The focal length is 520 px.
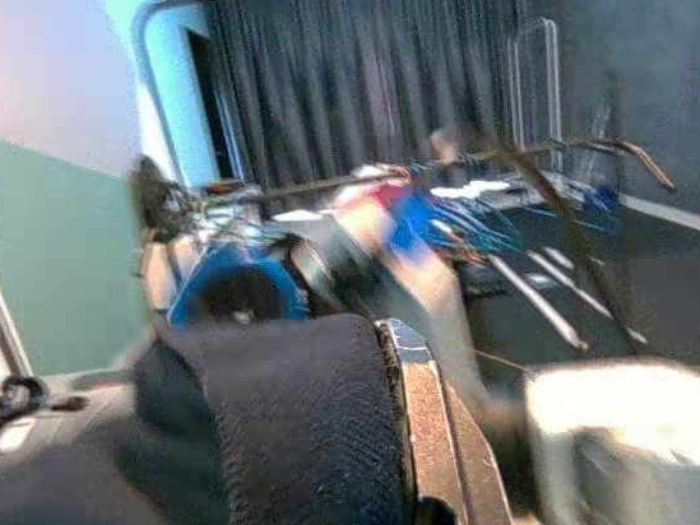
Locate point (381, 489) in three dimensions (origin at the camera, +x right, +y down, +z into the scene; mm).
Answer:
(4, 29, 65)

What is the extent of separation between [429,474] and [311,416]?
0.67 inches

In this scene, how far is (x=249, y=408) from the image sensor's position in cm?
7.0

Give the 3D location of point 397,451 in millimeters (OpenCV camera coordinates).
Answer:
(6, 25, 68)

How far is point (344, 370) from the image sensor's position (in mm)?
76

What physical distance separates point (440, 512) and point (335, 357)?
1.03 inches

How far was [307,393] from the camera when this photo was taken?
0.072 metres

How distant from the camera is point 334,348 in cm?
8.1

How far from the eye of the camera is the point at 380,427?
0.227ft

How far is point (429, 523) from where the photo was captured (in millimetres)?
64

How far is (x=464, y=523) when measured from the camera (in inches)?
2.44

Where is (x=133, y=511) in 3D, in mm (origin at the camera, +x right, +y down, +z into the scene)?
(-41, 48, 95)

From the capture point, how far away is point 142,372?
0.359ft

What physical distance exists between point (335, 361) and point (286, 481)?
20 millimetres

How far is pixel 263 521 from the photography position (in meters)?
0.061
